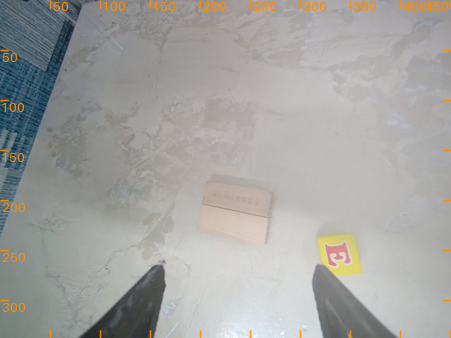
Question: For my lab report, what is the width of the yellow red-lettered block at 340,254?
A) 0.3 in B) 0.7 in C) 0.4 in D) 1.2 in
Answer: D)

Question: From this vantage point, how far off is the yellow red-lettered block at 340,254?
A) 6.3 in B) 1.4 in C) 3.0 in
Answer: A)

